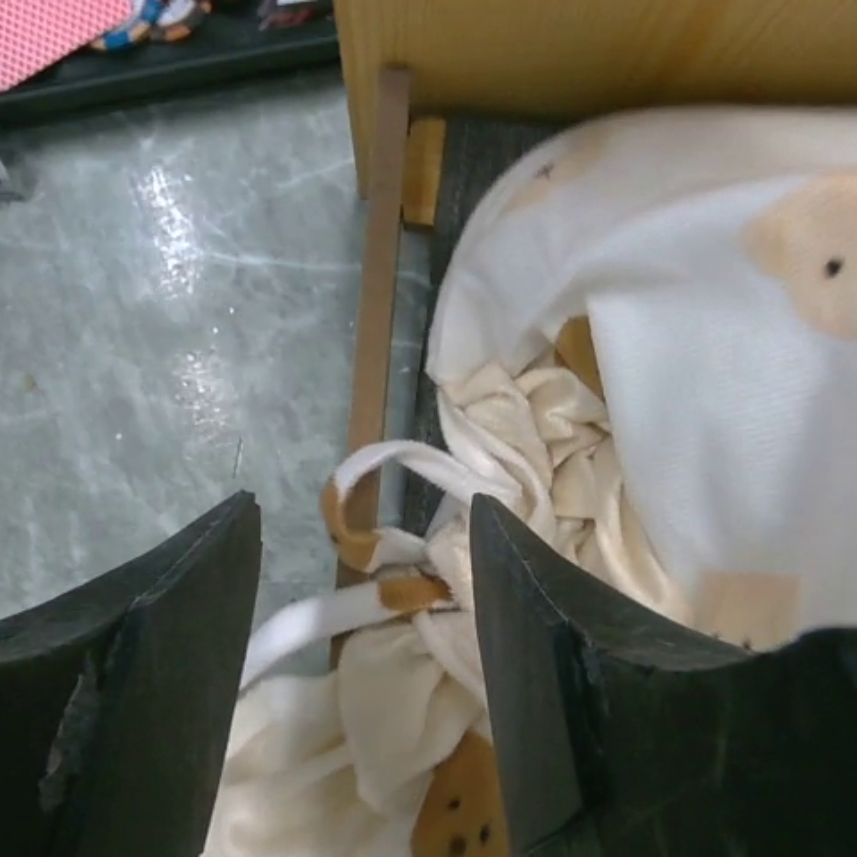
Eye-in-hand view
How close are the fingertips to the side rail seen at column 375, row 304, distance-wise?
about 6.7 cm
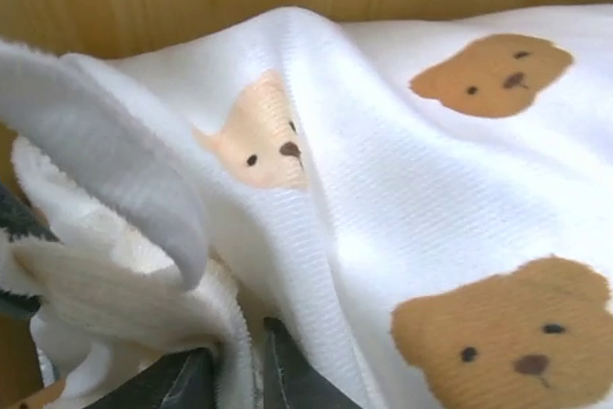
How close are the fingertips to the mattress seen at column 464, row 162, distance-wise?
about 7.4 cm
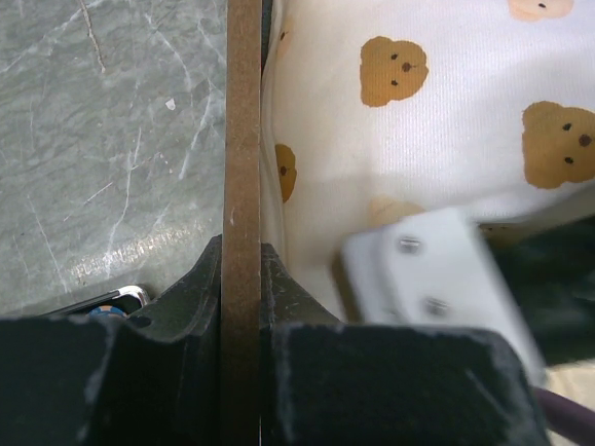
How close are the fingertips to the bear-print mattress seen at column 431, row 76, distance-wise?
about 12.7 cm
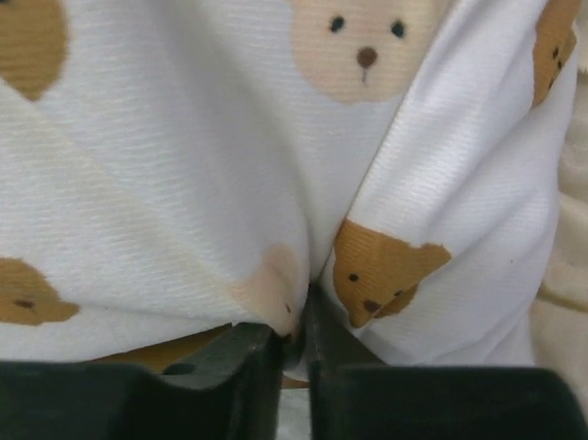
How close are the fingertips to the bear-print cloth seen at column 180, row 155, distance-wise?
about 8.0 cm
